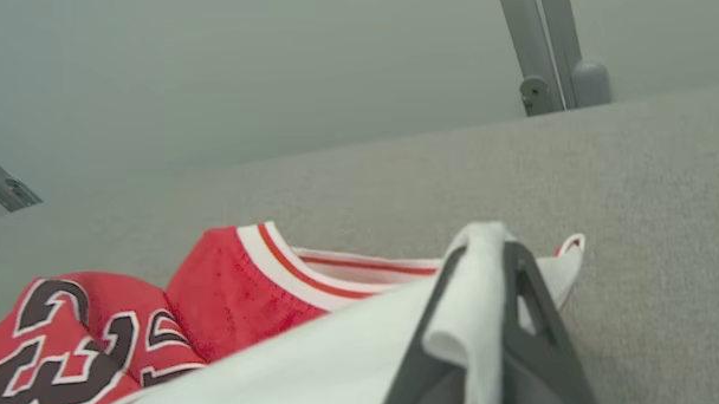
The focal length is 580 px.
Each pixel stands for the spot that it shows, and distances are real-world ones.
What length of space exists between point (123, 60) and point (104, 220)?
0.40 meters

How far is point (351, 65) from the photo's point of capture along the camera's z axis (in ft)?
2.48

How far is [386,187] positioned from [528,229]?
12.2cm

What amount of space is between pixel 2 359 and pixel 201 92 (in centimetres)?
61.7

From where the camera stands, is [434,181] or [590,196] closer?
[590,196]

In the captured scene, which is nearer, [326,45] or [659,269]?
[659,269]

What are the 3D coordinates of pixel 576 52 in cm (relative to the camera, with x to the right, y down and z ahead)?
(25.0, -17.4, 64.8)

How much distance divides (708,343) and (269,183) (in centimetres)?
34.7

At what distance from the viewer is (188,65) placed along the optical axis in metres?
0.85

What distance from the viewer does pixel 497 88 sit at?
71.1cm

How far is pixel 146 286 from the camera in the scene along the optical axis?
32.5 centimetres

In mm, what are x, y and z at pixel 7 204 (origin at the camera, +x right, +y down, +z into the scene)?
(-647, 7, 1209)

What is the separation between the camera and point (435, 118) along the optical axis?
0.77m

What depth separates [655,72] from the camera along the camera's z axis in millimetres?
630

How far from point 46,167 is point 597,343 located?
1102mm

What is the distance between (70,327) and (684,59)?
62.4 cm

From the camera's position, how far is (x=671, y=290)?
0.805ft

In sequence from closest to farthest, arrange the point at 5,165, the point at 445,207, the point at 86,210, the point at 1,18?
the point at 445,207 → the point at 86,210 → the point at 1,18 → the point at 5,165

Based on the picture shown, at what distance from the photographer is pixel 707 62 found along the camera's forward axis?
0.60m

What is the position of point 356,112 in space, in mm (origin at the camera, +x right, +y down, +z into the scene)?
(-1, -121, 809)

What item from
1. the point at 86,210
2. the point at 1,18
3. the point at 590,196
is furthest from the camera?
the point at 1,18

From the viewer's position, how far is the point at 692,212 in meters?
0.27

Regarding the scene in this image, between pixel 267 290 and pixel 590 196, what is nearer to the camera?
pixel 267 290
